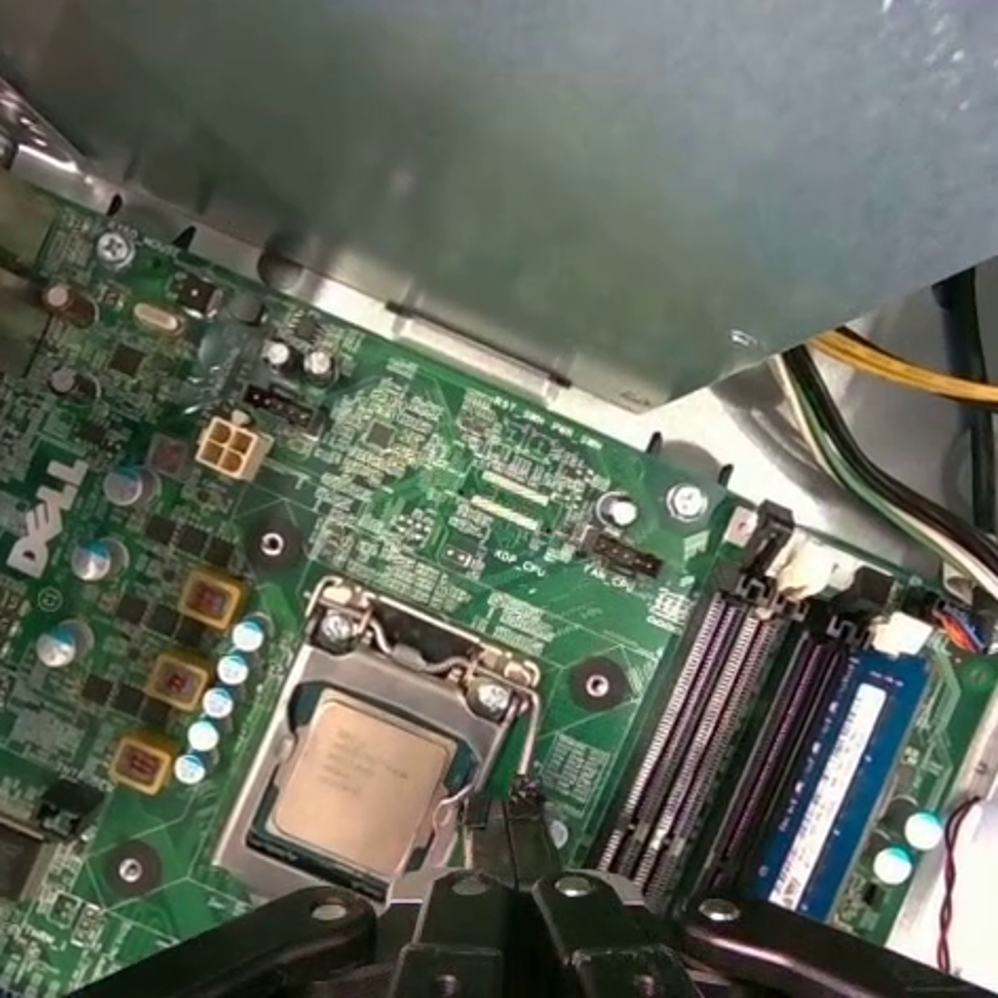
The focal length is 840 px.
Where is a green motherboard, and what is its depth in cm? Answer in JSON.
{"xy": [418, 482], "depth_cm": 17.9}
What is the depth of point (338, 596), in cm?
17.5
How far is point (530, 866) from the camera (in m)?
0.119
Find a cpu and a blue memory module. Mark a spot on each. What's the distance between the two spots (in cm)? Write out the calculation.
Cpu: at (349, 773), depth ≈ 17.2 cm
Blue memory module: at (849, 769), depth ≈ 15.9 cm
Gap across the image ≈ 9.8 cm
Depth gap = 17.2 − 15.9 = 1.3 cm
Straight-line distance = √(gap across the image² + depth gap²) = √(9.8² + 1.3²) = 9.9 cm
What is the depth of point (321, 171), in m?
0.120
